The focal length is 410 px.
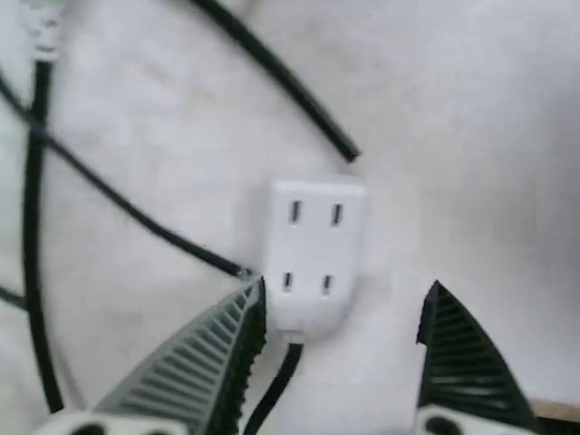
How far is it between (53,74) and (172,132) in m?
0.041

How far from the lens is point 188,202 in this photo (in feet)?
0.461

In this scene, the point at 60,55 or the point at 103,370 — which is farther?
the point at 103,370

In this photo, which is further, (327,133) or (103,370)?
(103,370)

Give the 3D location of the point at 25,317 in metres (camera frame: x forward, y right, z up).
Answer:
(0.160, -0.103, -0.039)

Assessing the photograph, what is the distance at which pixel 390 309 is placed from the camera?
14.5cm

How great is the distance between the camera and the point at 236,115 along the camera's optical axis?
13.0cm

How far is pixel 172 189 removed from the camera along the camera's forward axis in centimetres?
14.0

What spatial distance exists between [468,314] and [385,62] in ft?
0.245

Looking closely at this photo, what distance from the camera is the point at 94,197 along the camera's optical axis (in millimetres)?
143

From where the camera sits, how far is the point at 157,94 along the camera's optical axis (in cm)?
13.1

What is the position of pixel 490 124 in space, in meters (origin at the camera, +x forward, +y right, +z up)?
(0.124, 0.060, 0.028)

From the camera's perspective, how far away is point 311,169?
0.133 meters

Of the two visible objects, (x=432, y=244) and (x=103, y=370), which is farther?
(x=103, y=370)

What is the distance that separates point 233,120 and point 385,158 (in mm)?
50

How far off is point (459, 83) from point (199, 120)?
80 millimetres

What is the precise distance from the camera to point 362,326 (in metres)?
0.148

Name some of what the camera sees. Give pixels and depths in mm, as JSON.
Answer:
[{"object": "white outlet block", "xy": [313, 263], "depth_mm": 131}]
